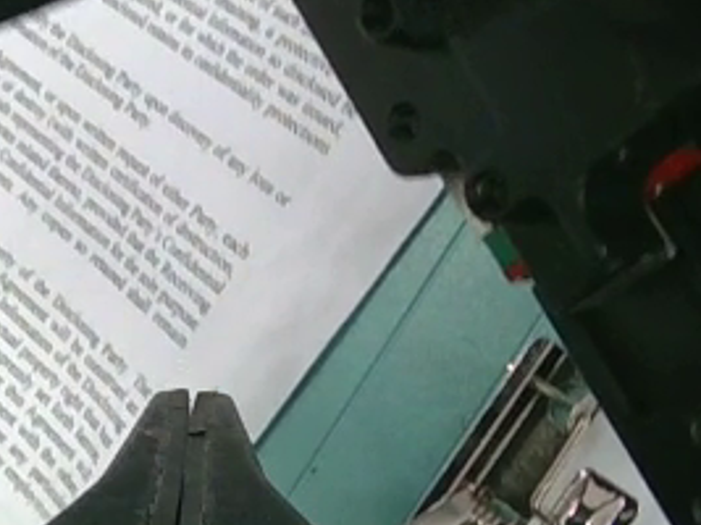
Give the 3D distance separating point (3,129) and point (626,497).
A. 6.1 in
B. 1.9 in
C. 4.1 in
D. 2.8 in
A
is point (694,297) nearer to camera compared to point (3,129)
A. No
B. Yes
B
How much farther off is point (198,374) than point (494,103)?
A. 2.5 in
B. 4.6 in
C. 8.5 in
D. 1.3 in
B
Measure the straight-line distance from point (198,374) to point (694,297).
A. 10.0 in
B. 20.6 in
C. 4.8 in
C
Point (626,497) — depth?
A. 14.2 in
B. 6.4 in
B
